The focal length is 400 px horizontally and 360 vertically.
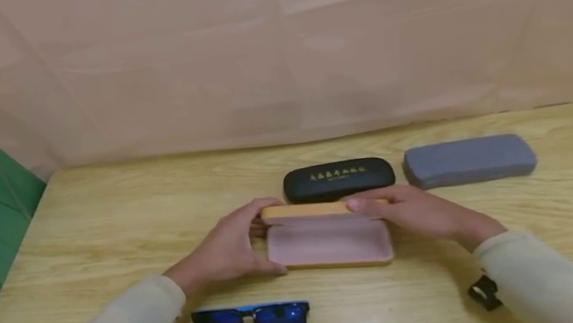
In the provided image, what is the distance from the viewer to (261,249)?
562 millimetres

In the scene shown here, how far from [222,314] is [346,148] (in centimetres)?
34.6

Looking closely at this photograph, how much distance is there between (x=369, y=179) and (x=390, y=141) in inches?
4.58

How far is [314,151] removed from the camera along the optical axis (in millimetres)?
688

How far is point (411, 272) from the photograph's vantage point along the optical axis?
1.738 feet

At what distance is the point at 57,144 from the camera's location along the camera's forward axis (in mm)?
638

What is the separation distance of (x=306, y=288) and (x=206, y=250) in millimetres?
139

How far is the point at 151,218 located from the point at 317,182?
26.8cm

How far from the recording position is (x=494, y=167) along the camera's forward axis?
0.585 metres

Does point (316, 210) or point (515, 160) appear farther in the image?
point (515, 160)

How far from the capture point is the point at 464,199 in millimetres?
592

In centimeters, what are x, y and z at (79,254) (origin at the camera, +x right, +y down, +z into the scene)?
(-31.9, 16.0, 59.0)

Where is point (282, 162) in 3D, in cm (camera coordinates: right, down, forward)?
(-0.8, 0.3, 67.7)

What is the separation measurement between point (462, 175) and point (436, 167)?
0.034 m

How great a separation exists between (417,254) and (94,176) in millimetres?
553

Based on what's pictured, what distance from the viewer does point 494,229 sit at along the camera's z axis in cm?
45.5

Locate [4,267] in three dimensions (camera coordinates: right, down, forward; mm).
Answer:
(-430, 182, 568)

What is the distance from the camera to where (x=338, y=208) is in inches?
19.87

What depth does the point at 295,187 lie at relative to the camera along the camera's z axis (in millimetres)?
602

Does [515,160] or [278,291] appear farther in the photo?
[515,160]
